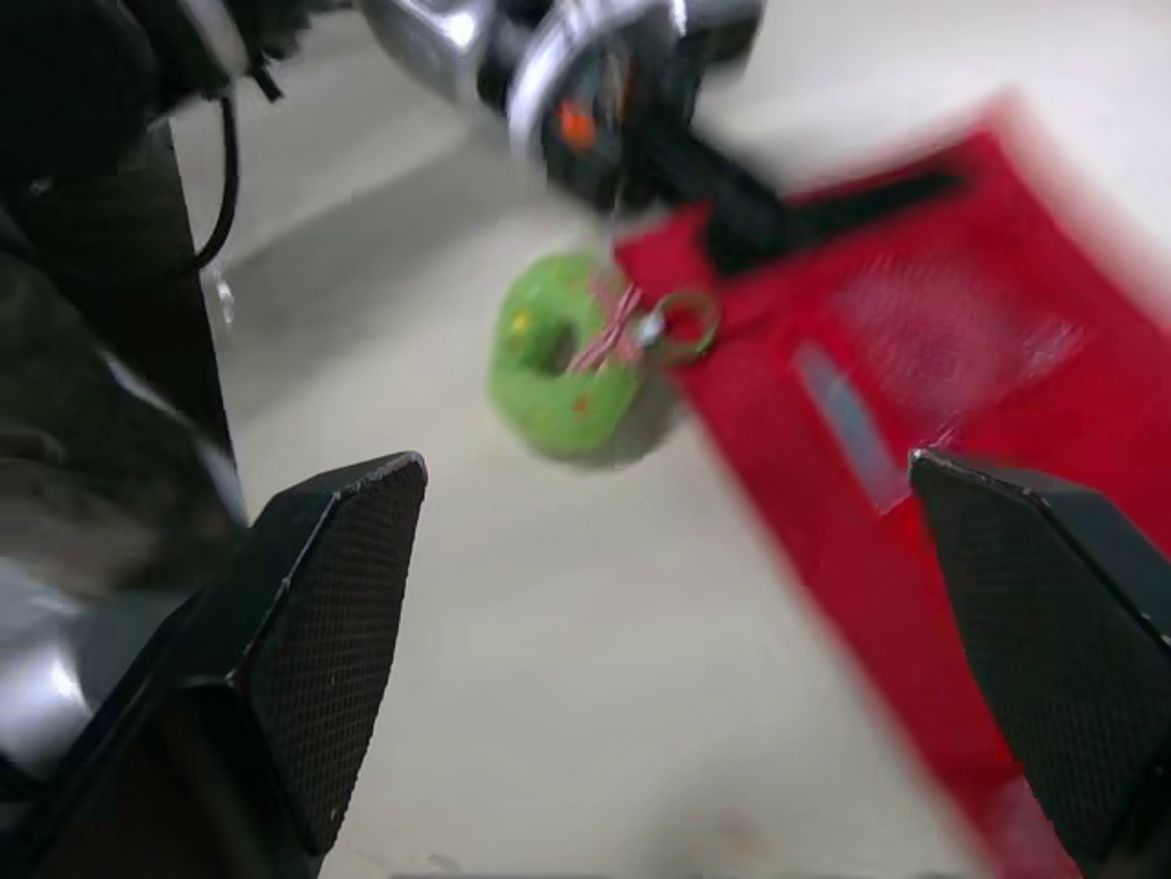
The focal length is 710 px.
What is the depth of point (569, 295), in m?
0.26
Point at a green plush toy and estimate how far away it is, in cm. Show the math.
Position in the image: (562, 401)
Edge pixels: (565, 255), (565, 455)
Size in pixels = 455 - 255 = 200 px
Physical size ~ 7.5 cm
Depth = focal length * physical size / size in pixels = 710 * 7.5 / 200 = 26.6 cm
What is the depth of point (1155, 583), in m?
0.06
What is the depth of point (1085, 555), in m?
0.07
